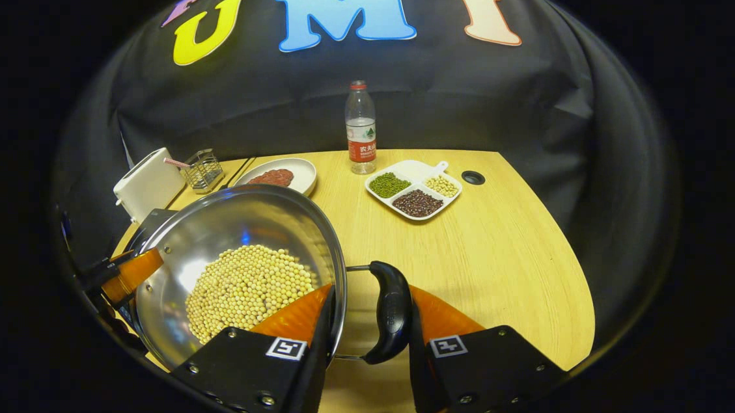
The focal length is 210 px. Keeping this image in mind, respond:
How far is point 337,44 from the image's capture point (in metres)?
0.345

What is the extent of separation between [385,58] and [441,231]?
446 mm

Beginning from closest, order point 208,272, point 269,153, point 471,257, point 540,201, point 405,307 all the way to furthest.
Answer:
point 405,307
point 208,272
point 471,257
point 540,201
point 269,153

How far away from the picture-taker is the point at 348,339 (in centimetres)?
19.3

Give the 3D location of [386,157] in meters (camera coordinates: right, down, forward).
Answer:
(0.048, -0.140, 0.507)

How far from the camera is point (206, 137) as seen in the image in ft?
1.661

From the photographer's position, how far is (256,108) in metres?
0.457

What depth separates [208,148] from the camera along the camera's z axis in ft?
1.754

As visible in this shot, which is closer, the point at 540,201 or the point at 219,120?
the point at 540,201

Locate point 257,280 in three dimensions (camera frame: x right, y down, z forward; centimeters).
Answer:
(-11.6, 9.0, 18.7)

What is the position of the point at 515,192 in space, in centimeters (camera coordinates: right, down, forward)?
(32.2, -3.1, 36.9)

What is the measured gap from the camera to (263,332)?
0.070 metres

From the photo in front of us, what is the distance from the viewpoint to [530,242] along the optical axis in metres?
0.271

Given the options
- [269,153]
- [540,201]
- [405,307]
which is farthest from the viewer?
[269,153]

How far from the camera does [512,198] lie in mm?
357

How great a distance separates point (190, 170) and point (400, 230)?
0.542 metres

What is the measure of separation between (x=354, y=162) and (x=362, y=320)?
34.1 centimetres

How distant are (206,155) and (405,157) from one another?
21.07 inches

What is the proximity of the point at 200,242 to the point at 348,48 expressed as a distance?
1.732ft

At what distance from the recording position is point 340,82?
41.9 centimetres

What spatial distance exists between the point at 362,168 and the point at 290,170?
17.7cm

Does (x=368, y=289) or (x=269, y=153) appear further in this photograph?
(x=269, y=153)

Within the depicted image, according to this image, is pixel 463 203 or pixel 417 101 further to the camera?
pixel 417 101
